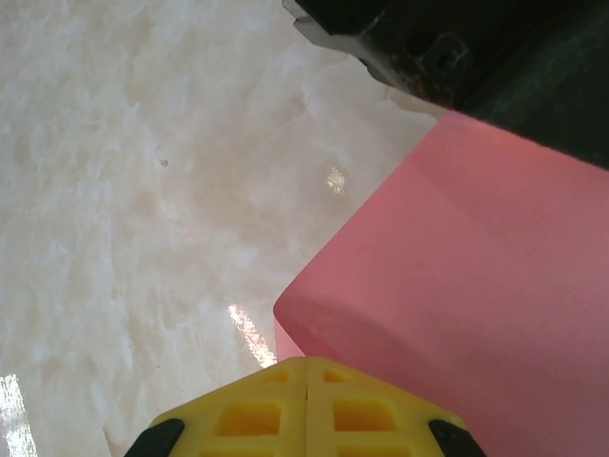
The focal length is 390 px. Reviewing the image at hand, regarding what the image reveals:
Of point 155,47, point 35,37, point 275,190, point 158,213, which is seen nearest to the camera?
point 275,190

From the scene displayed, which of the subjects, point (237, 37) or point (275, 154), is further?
point (237, 37)

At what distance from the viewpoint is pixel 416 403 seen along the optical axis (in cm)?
6.8

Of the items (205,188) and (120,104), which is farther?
(120,104)

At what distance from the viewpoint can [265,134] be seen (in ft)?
0.541

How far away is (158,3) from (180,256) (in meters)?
0.152

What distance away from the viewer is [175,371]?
0.515 ft

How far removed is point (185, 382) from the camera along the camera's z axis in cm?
15.4

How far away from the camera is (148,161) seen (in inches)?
7.61

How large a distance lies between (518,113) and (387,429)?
57mm

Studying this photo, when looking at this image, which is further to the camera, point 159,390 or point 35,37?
point 35,37

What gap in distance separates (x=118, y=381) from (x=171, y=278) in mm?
51

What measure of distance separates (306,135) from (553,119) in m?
0.108

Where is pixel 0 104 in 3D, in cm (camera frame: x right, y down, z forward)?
(-21.5, -8.8, 27.5)

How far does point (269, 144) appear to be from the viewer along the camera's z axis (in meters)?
0.163

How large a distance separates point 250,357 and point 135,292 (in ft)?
0.223

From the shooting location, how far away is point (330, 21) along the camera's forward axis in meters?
0.066

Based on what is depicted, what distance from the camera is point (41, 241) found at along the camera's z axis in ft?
0.712

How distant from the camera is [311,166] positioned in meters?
0.151

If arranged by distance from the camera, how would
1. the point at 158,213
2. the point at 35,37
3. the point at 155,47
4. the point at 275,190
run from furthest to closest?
the point at 35,37 > the point at 155,47 > the point at 158,213 > the point at 275,190

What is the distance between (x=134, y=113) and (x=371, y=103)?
0.430 feet

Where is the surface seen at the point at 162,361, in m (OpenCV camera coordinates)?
(-0.059, 0.055, 0.161)

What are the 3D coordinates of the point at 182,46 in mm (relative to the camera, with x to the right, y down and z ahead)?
(-64, -95, 202)
